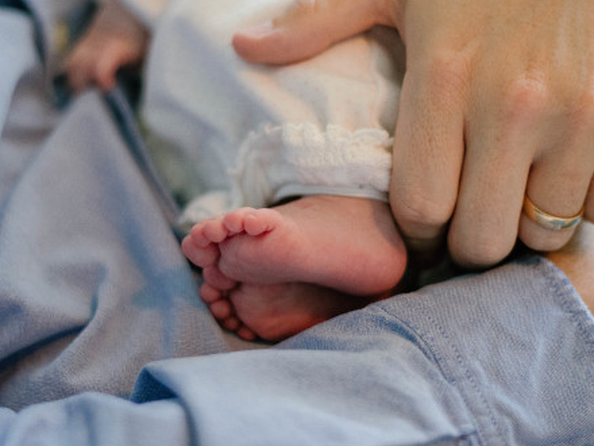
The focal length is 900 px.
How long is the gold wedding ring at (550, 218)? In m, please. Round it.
0.02 meters
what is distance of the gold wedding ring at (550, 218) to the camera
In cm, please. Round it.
33 centimeters
